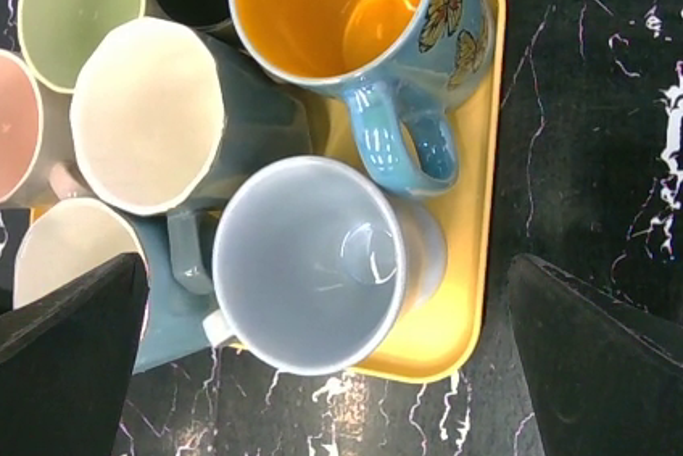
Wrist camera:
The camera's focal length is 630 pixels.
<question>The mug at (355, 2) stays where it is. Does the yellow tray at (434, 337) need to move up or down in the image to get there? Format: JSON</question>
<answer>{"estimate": "up"}</answer>
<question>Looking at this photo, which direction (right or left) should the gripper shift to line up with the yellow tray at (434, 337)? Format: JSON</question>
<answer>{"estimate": "right"}</answer>
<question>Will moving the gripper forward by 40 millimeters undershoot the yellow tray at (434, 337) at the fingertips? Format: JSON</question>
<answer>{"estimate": true}</answer>
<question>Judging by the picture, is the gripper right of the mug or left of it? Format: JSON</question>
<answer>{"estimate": "left"}</answer>
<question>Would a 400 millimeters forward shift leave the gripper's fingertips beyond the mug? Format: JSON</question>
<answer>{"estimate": true}</answer>
